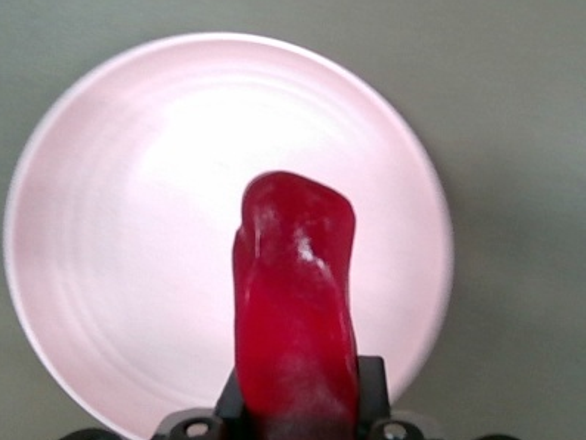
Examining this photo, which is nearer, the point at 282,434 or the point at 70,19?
the point at 282,434

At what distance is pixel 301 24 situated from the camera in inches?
10.43

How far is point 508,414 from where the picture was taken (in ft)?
0.956

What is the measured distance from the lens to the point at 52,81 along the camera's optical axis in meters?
0.280

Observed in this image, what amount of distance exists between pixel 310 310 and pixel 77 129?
0.178 m

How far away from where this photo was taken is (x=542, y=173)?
0.268 meters

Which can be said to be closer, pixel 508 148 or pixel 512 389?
pixel 508 148

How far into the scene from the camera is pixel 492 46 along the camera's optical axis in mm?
259

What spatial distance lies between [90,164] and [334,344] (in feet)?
0.601

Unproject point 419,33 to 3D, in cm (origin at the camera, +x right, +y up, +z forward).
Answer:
(6.0, 8.8, 26.1)

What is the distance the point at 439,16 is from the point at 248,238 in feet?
0.588

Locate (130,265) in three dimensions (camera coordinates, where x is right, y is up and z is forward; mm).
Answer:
(-77, -21, 284)

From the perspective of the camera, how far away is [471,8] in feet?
0.843

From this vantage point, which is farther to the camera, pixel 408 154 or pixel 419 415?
pixel 419 415

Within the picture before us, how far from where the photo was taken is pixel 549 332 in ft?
0.925

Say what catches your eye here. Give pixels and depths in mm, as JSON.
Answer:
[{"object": "plate", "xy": [121, 232], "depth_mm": 281}, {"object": "chili", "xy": [295, 278], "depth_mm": 128}]

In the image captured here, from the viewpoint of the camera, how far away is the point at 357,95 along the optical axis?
24.7cm

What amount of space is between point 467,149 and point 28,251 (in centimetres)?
20.9
